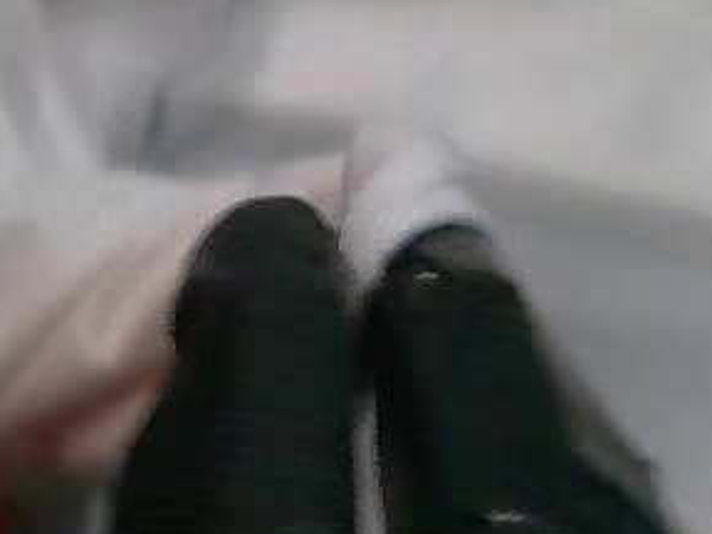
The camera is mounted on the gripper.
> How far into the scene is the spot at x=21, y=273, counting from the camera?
12.1 centimetres
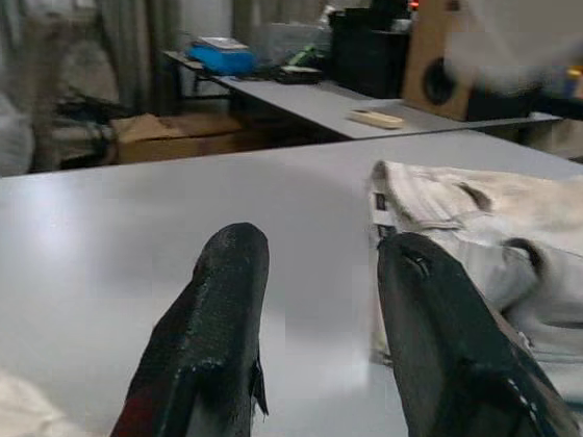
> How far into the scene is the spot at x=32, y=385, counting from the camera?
25.5 centimetres
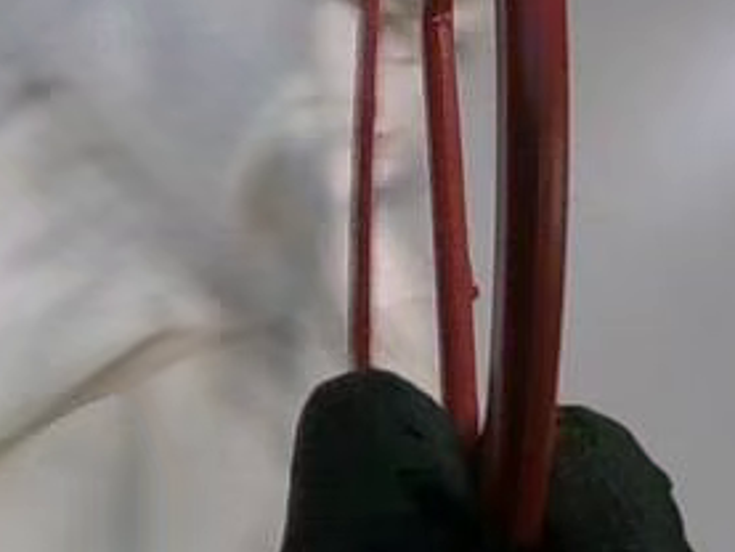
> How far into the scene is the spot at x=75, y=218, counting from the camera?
23.3 centimetres
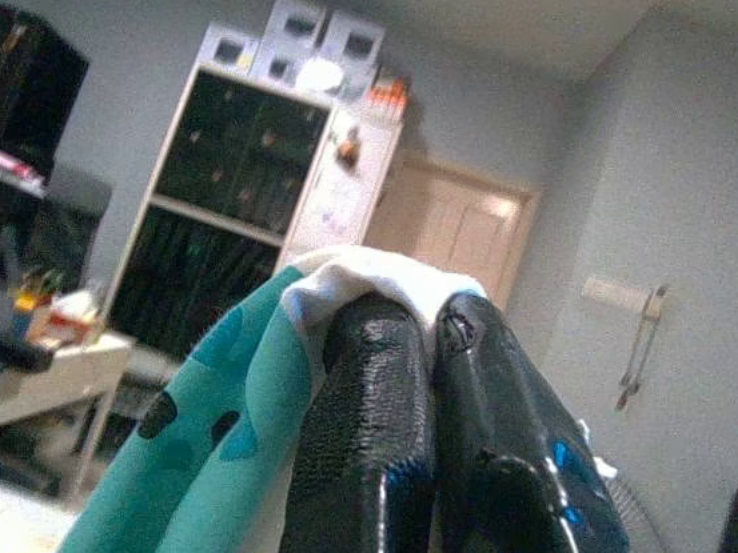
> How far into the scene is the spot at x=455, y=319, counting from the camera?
8.3 centimetres
